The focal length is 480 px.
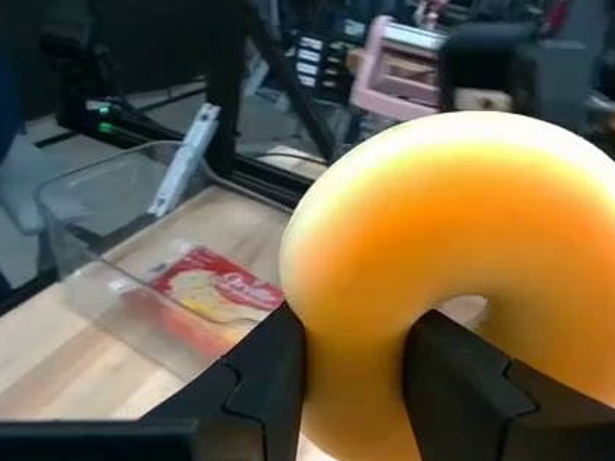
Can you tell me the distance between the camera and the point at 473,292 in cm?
8.9

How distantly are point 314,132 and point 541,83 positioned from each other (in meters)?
0.417

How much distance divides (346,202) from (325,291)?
0.66 inches

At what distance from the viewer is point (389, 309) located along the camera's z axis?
0.089 meters

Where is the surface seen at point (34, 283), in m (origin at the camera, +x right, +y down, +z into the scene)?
(-0.245, 0.048, 0.433)

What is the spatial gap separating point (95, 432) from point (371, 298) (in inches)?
2.37

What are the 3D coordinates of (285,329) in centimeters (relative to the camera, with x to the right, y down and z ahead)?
(-0.4, 1.8, 8.7)

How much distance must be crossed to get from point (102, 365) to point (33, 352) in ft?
0.180

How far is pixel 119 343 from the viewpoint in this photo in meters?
0.396

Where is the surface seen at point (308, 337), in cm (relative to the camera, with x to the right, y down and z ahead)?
(0.0, 2.0, 9.2)

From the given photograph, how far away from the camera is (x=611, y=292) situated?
0.083 meters

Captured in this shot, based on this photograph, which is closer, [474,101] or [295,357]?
[295,357]

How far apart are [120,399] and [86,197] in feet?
0.635

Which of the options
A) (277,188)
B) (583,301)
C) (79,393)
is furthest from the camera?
(277,188)

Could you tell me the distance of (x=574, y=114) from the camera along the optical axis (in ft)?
0.543

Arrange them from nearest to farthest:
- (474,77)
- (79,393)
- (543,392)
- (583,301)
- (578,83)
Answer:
(543,392)
(583,301)
(578,83)
(474,77)
(79,393)

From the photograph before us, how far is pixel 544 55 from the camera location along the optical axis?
17.2cm

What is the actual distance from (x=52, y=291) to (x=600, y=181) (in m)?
0.452

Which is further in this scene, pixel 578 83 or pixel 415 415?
pixel 578 83

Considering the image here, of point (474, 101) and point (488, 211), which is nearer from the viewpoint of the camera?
point (488, 211)

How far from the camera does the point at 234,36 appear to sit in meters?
0.565

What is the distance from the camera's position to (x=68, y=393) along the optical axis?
348 mm

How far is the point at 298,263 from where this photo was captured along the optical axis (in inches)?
3.62
